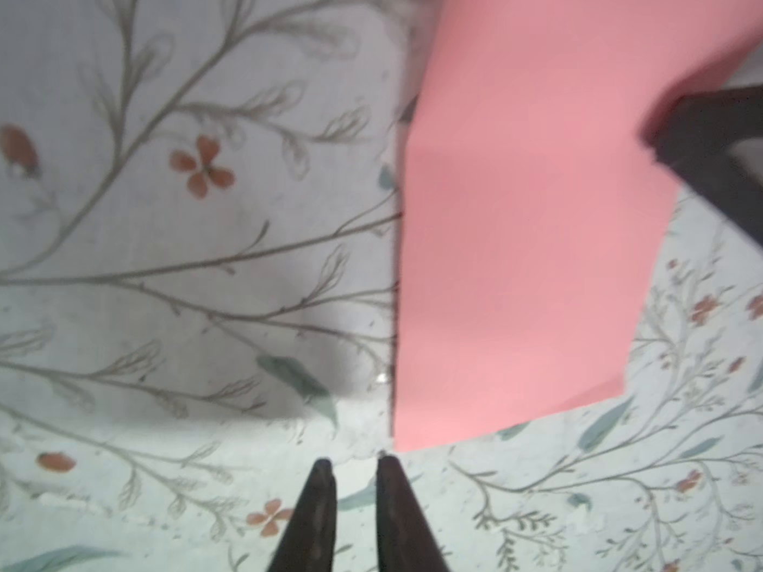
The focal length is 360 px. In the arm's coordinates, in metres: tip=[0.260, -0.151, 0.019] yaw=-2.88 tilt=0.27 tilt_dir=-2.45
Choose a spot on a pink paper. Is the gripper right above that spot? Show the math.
Pink paper: at (576, 32)
Where the gripper would land: (339, 422)
Offset right in the picture ~ 0.058 m
Offset up in the picture ~ 0.099 m
Picture right, in the arm's axes = (cos(yaw), sin(yaw)) = (cos(-2.88), sin(-2.88)) = (-0.966, -0.259)
Picture up, in the arm's axes = (-sin(yaw), cos(yaw)) = (0.259, -0.966)
Move = offset right * picture right + offset up * picture up = 0.058 * (-0.966, -0.259) + 0.099 * (0.259, -0.966) = (-0.030, -0.111) m
Goal = tip + move = (0.260, -0.151) + (-0.030, -0.111) = (0.230, -0.262) m
Length of the move = sqrt((-0.030)**2 + (-0.111)**2) = 0.115 m
Lined up (within 0.02 m)? 0.115 >= 0.02, so no
